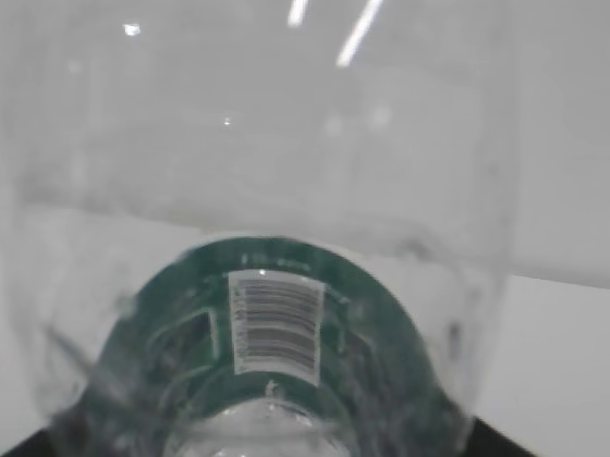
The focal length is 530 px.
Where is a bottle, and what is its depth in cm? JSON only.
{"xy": [253, 195], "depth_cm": 38.8}
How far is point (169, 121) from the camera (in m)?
0.375
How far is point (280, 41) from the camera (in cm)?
33.7
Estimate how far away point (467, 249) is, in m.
0.375
